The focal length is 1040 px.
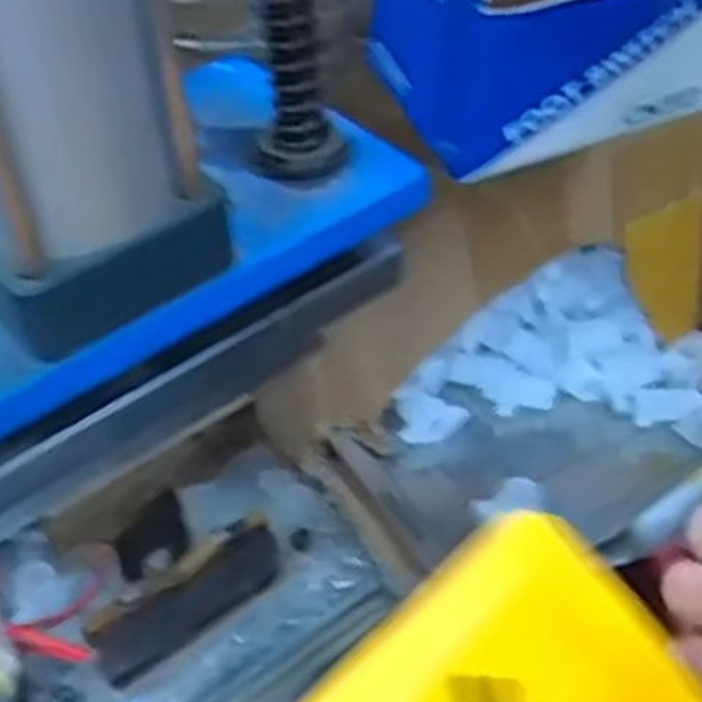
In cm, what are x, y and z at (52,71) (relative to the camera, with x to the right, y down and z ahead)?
(-7.9, -7.3, 27.3)

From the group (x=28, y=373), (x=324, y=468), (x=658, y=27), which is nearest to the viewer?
(x=28, y=373)

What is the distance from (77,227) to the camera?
11.63 inches

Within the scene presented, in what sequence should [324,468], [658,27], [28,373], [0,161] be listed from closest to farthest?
[0,161] → [28,373] → [658,27] → [324,468]

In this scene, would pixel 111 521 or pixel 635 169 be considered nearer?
pixel 111 521

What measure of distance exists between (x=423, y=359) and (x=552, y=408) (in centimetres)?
8.4

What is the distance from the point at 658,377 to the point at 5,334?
38.0cm

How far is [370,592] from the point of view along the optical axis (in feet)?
1.718

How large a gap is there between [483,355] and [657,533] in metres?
0.146

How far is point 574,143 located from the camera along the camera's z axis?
15.91 inches

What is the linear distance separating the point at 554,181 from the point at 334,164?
0.598 feet

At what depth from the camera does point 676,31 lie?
38.4 cm

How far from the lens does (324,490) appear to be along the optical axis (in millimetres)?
563

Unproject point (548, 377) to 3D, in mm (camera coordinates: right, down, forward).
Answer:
(109, 16, 586)

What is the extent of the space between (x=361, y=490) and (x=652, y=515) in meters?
0.144

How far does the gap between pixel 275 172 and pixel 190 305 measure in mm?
65

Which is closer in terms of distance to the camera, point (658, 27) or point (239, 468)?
point (658, 27)

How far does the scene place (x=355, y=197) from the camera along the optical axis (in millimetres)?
366

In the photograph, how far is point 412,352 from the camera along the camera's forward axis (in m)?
0.556

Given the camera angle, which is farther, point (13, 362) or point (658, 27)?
point (658, 27)

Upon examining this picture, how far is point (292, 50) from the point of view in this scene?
1.154ft

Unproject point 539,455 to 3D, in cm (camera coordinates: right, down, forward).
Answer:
(10.5, 5.9, 58.7)

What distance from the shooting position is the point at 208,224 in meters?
0.326
